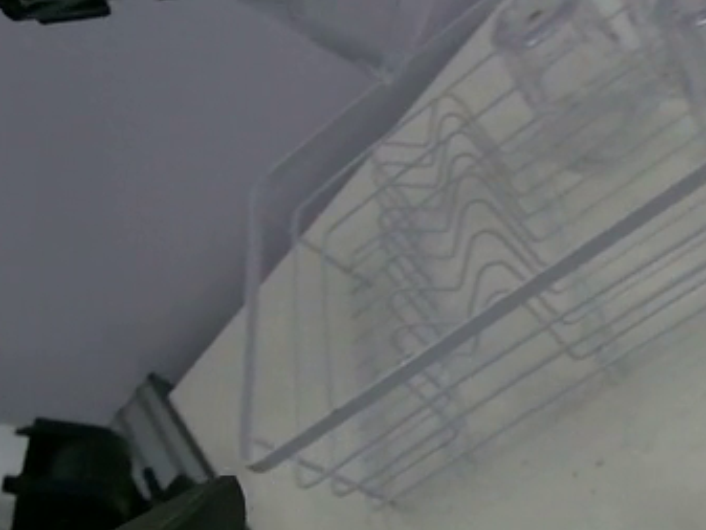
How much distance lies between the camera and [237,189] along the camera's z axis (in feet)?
2.812

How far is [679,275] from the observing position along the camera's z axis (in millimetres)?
467

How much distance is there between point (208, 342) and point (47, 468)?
36.7 cm

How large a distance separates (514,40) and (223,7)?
0.342m

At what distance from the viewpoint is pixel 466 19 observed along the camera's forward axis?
0.865m

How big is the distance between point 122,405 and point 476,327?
57.9 centimetres

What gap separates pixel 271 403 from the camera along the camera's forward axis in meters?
0.694

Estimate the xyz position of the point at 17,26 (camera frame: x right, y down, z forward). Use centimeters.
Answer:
(-26.9, -19.2, 74.8)

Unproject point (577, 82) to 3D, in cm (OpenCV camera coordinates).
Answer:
(16.8, -13.7, 61.8)

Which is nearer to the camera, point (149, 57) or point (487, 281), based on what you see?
point (487, 281)

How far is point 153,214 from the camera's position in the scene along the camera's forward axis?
833 mm

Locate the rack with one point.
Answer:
(472, 298)

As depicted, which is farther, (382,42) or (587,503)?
(587,503)

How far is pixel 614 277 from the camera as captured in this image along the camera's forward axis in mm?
505

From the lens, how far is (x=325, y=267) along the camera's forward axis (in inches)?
30.66

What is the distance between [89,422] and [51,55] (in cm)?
34.9

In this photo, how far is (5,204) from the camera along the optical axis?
0.782 metres

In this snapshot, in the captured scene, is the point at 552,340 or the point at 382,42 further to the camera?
the point at 552,340
